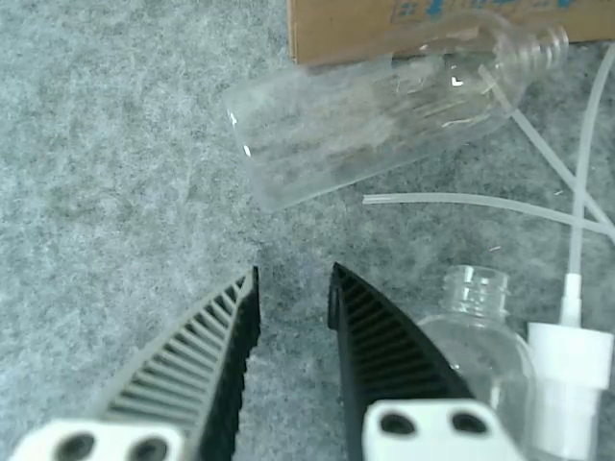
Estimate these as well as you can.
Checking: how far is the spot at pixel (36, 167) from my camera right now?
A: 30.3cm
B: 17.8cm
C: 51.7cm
B
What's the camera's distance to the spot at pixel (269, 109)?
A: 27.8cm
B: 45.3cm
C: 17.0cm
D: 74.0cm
C
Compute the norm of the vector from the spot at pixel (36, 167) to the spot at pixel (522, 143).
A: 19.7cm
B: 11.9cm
A
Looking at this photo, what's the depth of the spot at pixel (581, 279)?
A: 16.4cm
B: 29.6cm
A
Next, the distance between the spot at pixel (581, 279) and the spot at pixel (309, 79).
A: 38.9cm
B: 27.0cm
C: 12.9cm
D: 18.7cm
C
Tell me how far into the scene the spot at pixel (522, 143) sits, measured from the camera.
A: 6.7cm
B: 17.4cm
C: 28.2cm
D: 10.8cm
B
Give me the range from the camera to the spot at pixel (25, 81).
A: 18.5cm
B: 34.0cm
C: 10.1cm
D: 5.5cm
A
